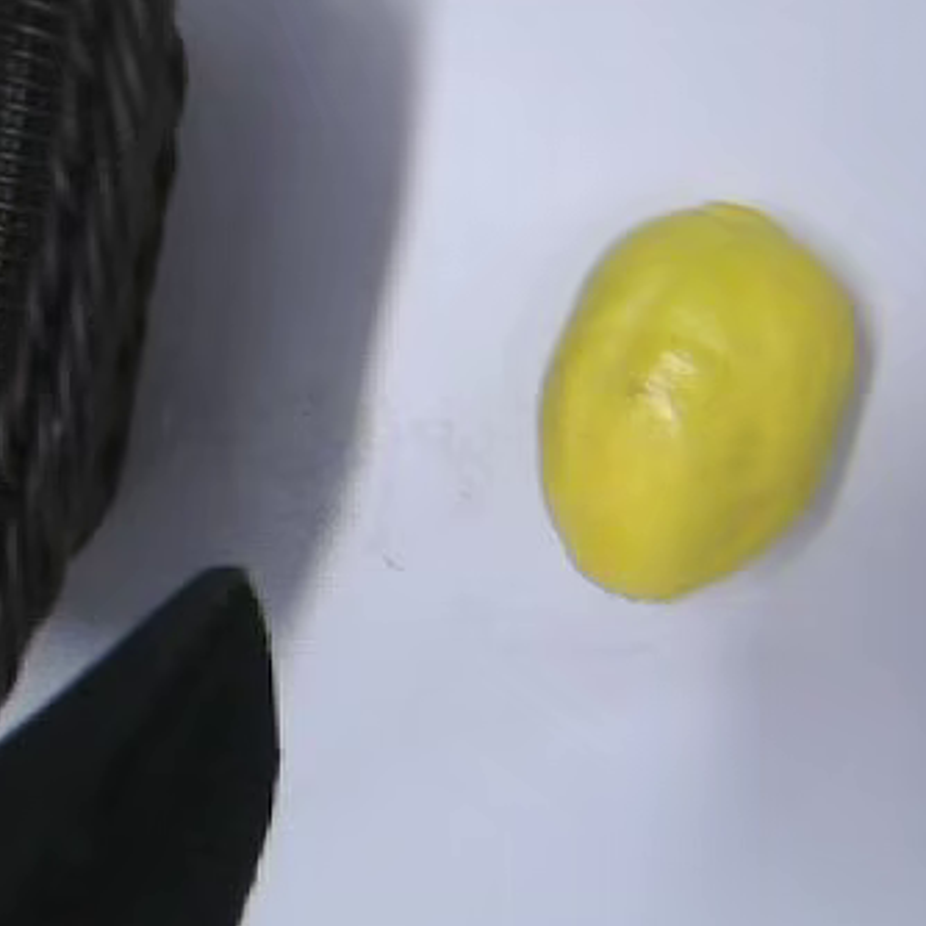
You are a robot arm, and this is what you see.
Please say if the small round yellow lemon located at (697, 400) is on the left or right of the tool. right
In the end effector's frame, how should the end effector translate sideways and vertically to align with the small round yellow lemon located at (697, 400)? 0.7 in right; 1.6 in down
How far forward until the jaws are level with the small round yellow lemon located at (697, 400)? 5.6 in
